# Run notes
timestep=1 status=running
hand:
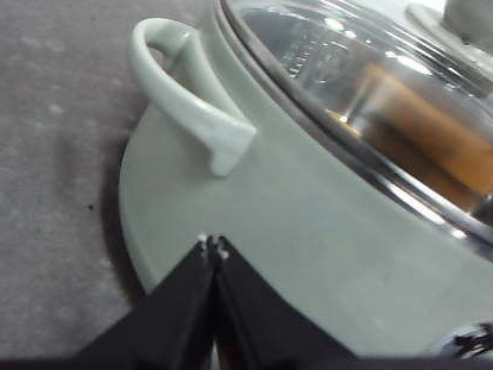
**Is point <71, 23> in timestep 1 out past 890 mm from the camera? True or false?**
false

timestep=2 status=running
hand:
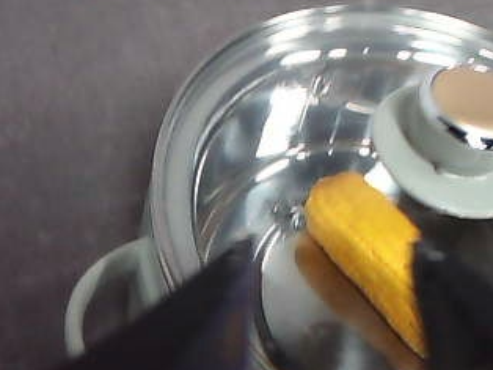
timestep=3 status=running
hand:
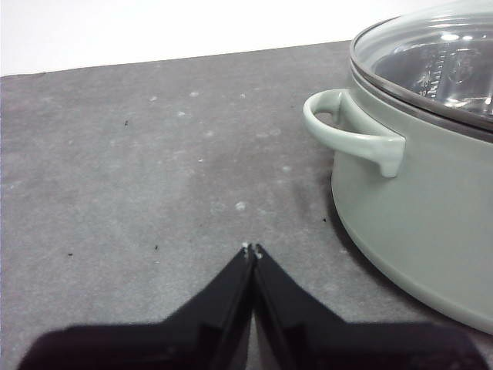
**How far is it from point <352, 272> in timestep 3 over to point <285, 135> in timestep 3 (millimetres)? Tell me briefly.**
Straight line: 216 mm.

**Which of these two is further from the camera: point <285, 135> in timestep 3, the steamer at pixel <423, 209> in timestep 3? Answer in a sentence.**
It would be point <285, 135> in timestep 3.

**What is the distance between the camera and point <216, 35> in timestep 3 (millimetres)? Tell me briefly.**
Approximately 704 mm.

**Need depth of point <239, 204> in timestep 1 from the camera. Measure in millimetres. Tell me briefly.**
Somewhere near 201 mm.

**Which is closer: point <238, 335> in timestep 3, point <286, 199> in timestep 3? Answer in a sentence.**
Point <238, 335> in timestep 3 is in front.

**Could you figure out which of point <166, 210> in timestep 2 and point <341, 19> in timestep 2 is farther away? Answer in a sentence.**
That's point <341, 19> in timestep 2.

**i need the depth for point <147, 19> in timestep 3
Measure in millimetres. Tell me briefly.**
Roughly 670 mm from the viewpoint.

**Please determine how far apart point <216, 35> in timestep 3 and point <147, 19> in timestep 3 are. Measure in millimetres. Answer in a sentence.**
It comes to 132 mm.

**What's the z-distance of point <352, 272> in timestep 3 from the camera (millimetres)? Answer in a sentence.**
Point <352, 272> in timestep 3 sits about 263 mm away.

